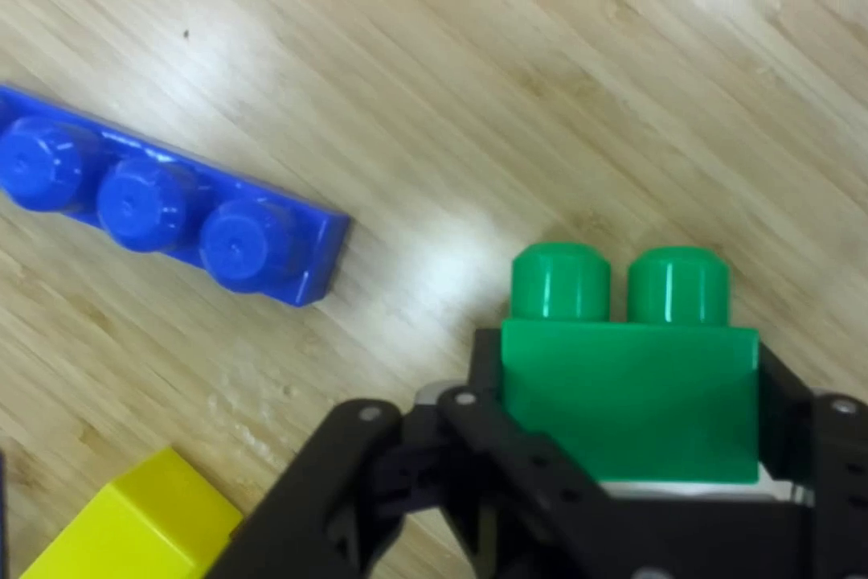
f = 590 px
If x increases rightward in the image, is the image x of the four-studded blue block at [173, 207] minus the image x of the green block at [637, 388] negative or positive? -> negative
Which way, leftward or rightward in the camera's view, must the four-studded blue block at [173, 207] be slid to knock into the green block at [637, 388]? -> rightward
